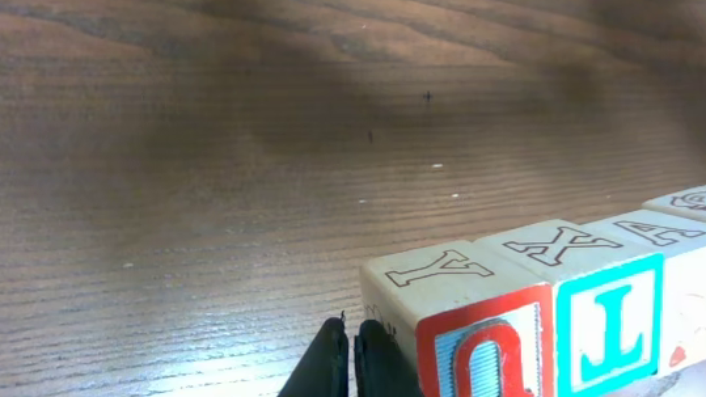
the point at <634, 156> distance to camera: 10.2 inches
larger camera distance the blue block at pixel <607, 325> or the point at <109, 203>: the point at <109, 203>
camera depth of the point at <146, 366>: 6.5 inches
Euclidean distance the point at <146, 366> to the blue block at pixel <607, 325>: 6.3 inches
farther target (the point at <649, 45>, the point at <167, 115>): the point at <649, 45>
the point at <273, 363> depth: 7.1 inches
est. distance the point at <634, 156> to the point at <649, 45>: 3.0 inches
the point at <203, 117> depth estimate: 7.0 inches
